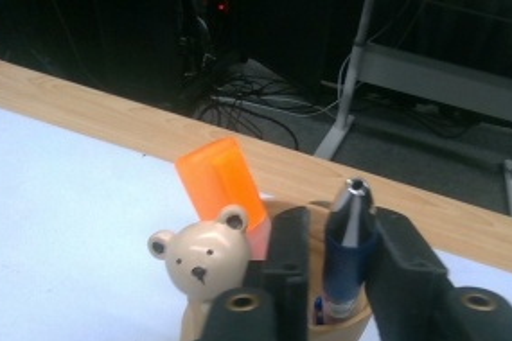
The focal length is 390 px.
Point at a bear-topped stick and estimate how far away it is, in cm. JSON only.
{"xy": [205, 253], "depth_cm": 11.8}
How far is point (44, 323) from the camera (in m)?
0.20
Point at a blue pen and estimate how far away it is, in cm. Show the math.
Location: (351, 225)
Edge pixels: (326, 247), (373, 249)
Apparent span = sqrt((373 - 326)**2 + (249 - 247)**2) = 47 px
True span ~ 1.1 cm
Distance = focal length * true span / apparent span = 390 * 1.1 / 47 = 9.1 cm
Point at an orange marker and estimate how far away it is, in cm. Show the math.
Location: (212, 169)
Edge pixels: (199, 217), (257, 192)
Apparent span = sqrt((257 - 199)**2 + (217 - 192)**2) = 63 px
True span ~ 2.4 cm
Distance = focal length * true span / apparent span = 390 * 2.4 / 63 = 14.9 cm
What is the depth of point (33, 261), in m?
0.23
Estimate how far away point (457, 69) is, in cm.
145.2
